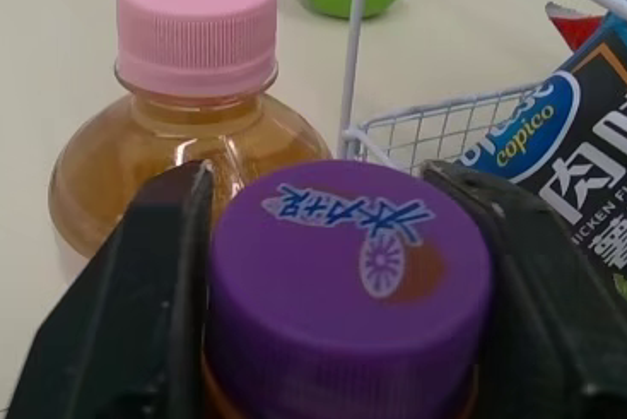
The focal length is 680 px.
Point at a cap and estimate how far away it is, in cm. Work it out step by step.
Location: (193, 16)
Edges: (118, 28), (275, 28)
Size in the image = 275 - 118 = 157 px
True size ~ 2.6 cm
Depth = focal length * true size / size in the image = 680 * 2.6 / 157 = 11.3 cm
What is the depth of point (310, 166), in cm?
8.4
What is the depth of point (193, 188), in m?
0.083
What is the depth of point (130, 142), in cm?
11.7
